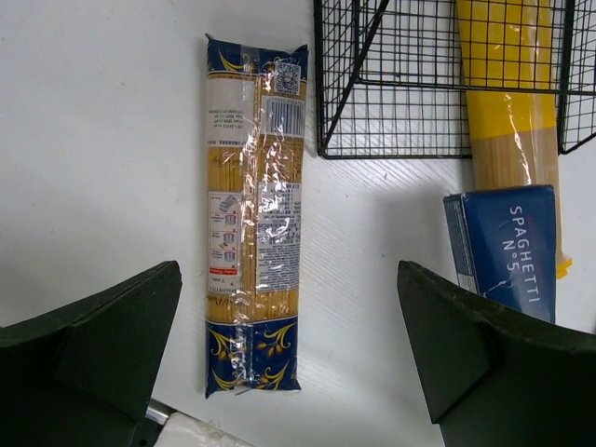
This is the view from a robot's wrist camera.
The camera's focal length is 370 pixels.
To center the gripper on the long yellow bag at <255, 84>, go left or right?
Left.
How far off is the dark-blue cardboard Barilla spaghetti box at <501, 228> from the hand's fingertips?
Approximately 6.7 in.
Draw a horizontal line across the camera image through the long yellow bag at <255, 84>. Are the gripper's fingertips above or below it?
Below.
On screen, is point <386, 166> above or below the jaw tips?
Above.
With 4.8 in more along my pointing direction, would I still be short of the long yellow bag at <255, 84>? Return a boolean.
True
